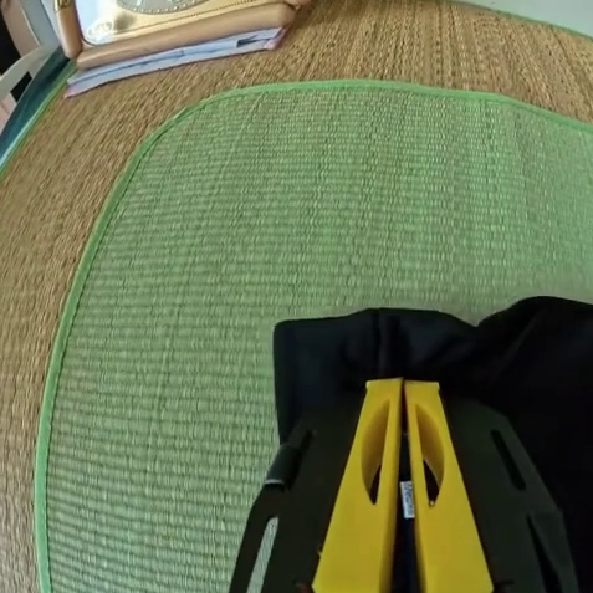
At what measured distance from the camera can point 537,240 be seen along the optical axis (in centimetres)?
20.1

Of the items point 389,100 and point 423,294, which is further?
point 389,100

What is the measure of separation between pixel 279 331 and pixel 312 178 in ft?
0.38

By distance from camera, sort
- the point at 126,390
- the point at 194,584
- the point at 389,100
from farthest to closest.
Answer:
1. the point at 389,100
2. the point at 126,390
3. the point at 194,584

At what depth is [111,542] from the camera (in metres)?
0.17

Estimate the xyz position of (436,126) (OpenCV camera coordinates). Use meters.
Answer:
(0.101, -0.144, 0.260)

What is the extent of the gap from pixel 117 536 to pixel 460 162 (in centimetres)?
33.8

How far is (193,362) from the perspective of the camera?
0.21 metres

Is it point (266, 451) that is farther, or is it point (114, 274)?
point (114, 274)

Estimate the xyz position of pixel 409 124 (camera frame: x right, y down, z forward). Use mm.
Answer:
(80, -142, 264)

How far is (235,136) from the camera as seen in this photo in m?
0.29

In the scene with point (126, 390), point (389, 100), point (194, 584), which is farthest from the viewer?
point (389, 100)

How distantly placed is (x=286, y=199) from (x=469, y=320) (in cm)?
14.4

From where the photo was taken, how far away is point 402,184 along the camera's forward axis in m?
0.24

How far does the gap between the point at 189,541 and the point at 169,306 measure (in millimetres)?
139

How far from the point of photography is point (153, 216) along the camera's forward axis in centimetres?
26.4

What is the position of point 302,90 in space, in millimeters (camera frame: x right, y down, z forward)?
(-6, -187, 304)

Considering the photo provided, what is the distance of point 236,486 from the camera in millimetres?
170

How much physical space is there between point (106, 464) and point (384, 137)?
29.3cm

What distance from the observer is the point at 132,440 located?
0.19m

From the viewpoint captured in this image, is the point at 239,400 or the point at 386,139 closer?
the point at 239,400

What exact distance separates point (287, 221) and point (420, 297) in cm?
10.0

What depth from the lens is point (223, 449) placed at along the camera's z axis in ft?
0.59
